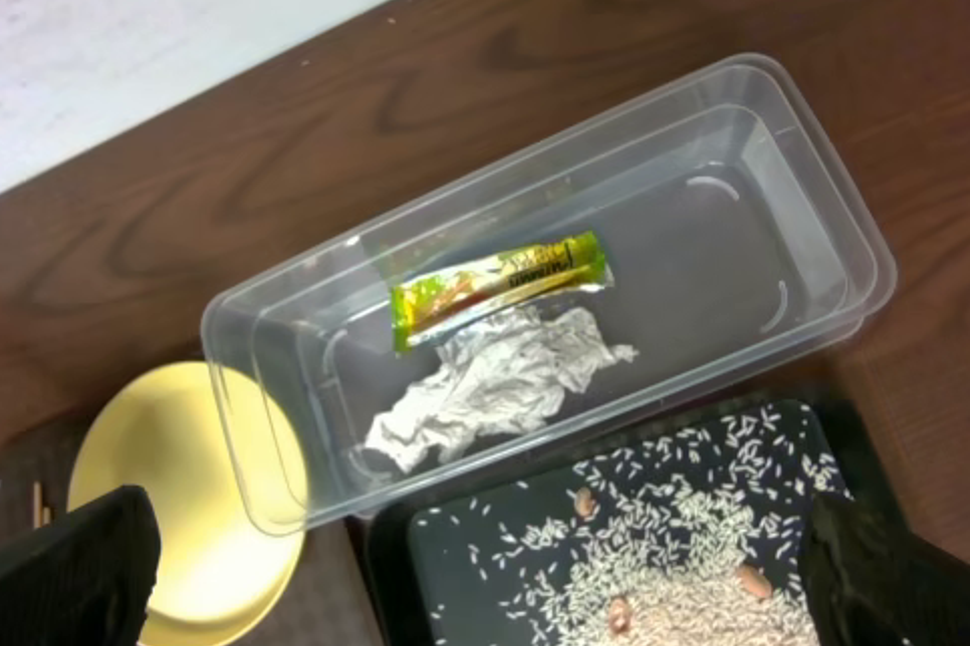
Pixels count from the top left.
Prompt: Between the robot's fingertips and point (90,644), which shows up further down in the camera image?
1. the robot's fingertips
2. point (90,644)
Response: 2

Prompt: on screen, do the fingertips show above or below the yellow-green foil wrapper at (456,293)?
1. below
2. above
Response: 1

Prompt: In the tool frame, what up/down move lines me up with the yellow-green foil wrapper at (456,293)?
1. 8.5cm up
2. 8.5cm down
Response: 2

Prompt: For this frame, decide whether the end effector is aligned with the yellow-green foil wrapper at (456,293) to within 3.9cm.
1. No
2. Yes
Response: 1

